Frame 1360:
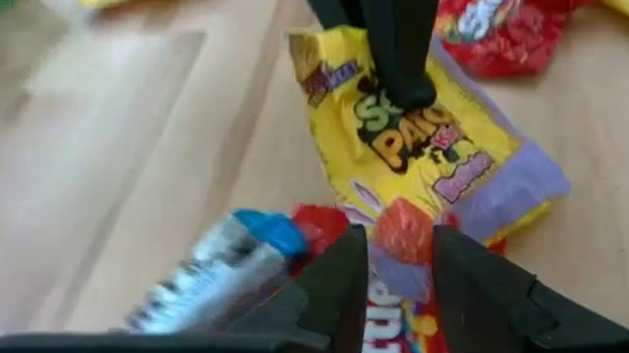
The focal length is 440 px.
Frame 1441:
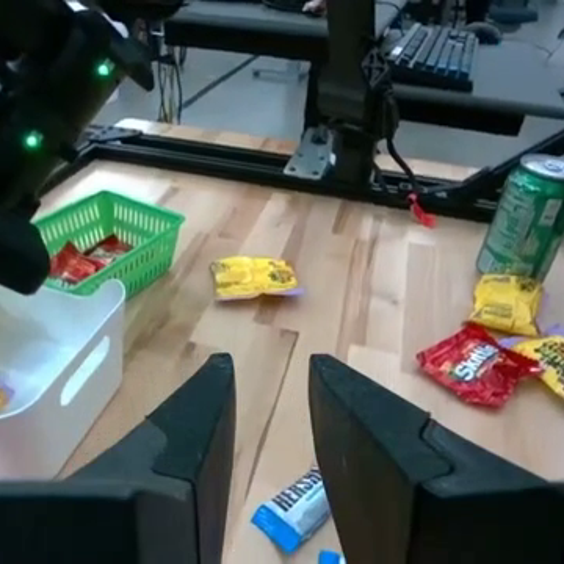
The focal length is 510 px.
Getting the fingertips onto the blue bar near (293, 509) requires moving 0.03 m to the right, 0.17 m down and 0.14 m forward.
